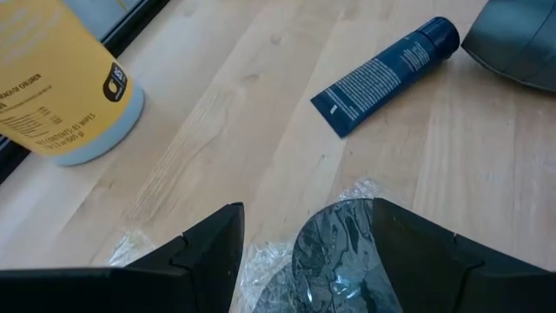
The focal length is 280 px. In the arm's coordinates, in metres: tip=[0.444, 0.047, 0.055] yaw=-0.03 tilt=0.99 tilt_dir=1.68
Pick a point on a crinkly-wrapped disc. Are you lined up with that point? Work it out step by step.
Crinkly-wrapped disc: pixel (343, 252)
Spot straight below the gripper: (318, 245)
Gap right in the picture ≈ 0.012 m
Gap up in the picture ≈ -0.005 m
Picture right, in the arm's axes = (cos(yaw), sin(yaw)) = (cos(-0.03), sin(-0.03)) = (1.000, -0.030)
Picture up, in the arm's axes = (-sin(yaw), cos(yaw)) = (0.030, 1.000)
Move = gap right × picture right + gap up × picture up = 0.012 × (1.000, -0.030) + (-0.005) × (0.030, 1.000) = (0.012, -0.005) m
Goal = tip + move = (0.444, 0.047) + (0.012, -0.005) = (0.456, 0.042) m
Length of the move = √(0.012² + (-0.005)²) = 0.013 m
Lined up (within 0.02 m)? 0.013 < 0.02, so yes
